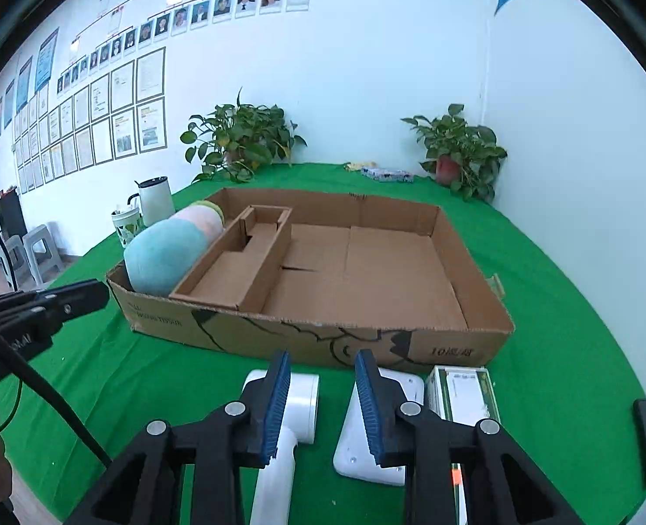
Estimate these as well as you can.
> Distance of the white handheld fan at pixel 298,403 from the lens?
6.9in
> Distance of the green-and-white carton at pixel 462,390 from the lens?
7.8in
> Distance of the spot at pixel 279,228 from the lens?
15.4in
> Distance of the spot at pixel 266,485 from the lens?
5.0in
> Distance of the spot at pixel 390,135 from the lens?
44.2in
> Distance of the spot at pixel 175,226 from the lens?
11.4in
